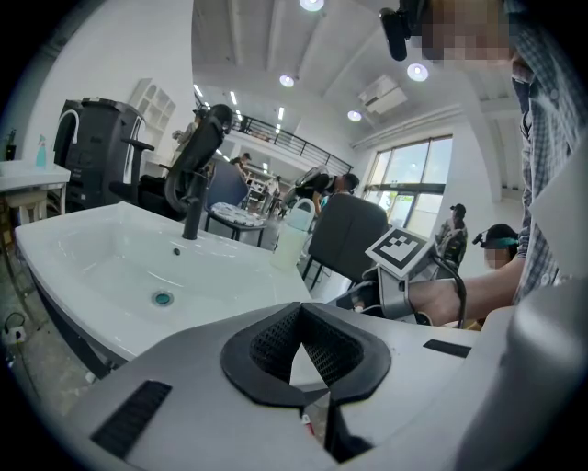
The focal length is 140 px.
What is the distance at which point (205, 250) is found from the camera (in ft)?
1.085

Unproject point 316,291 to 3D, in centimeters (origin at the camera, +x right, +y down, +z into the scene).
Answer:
(17.5, 55.9, 129.1)

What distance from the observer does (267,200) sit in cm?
454.2

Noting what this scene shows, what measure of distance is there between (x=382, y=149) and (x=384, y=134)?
0.666 meters

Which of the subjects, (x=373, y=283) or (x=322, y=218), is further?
(x=322, y=218)

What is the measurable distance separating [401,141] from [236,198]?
5.615 m

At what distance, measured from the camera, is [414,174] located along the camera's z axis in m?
3.264

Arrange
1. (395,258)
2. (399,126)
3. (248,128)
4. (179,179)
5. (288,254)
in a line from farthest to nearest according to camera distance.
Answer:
(248,128), (399,126), (179,179), (288,254), (395,258)

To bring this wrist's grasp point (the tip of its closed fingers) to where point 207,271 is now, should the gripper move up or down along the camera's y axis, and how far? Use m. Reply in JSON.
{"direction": "down", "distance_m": 0.033}

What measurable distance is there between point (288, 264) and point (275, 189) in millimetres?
4619

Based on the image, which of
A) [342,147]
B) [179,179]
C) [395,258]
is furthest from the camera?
[342,147]

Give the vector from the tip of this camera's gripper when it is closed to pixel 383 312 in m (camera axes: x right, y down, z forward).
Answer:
(0.084, 0.031, 0.015)

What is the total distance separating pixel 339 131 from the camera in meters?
4.918

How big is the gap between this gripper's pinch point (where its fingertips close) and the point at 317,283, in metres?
1.423

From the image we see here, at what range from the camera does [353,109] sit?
4.117 metres

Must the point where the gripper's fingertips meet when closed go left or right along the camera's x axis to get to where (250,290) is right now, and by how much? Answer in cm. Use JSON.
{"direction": "left", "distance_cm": 11.1}

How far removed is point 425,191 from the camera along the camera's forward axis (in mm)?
2872

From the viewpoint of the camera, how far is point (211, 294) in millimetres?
233

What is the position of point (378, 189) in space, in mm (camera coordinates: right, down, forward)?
(2913, -1622, 4517)

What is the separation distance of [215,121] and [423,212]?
4.382 m

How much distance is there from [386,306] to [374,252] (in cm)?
6.9

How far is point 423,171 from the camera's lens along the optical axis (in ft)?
9.849

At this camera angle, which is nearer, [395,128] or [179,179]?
[179,179]

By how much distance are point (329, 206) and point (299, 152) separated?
548.9cm

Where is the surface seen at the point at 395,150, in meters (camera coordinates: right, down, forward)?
(3.610, -3.109, 4.110)

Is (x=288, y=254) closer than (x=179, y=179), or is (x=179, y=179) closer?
(x=288, y=254)

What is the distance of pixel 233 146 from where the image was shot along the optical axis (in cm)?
457.3
